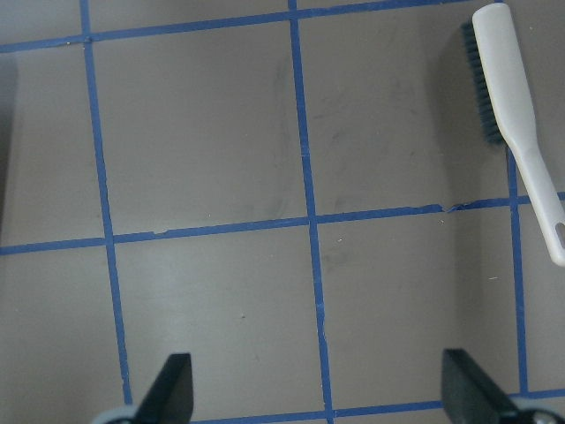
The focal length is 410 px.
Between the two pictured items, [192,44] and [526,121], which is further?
[192,44]

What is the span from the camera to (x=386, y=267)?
490 mm

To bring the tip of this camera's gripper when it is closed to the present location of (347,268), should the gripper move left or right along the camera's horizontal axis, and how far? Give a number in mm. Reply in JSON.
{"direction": "right", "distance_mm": 61}

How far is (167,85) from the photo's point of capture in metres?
0.480

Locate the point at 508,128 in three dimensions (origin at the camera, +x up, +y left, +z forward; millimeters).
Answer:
(85, -233, 429)

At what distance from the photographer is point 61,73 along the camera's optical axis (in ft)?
1.580

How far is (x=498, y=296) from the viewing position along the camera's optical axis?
489 millimetres

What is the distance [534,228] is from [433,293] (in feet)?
0.467

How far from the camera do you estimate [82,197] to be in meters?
0.490

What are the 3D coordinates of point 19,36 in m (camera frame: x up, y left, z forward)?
(0.205, 0.318, 0.480)

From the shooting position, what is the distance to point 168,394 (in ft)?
0.380

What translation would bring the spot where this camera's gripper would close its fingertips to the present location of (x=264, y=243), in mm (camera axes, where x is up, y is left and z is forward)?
(19, 39, 331)

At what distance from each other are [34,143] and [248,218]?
0.890ft

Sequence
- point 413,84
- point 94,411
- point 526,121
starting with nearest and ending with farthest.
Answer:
point 526,121, point 413,84, point 94,411

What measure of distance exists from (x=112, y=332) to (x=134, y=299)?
0.050m

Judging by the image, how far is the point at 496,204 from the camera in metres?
0.483

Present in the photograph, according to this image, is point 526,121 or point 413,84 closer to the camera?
point 526,121

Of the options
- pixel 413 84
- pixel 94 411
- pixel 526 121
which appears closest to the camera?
pixel 526 121

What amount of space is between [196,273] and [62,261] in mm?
164

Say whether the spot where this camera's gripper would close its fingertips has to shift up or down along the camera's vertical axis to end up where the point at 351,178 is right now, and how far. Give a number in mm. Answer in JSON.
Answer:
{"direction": "up", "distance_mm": 96}

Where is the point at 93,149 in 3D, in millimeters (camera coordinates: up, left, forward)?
(71, 232, 486)

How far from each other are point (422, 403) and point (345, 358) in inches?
4.33

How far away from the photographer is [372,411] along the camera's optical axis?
0.501 meters

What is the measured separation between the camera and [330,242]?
0.489 meters

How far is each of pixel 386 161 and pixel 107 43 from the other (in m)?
0.356

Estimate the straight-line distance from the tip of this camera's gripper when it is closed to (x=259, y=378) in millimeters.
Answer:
375
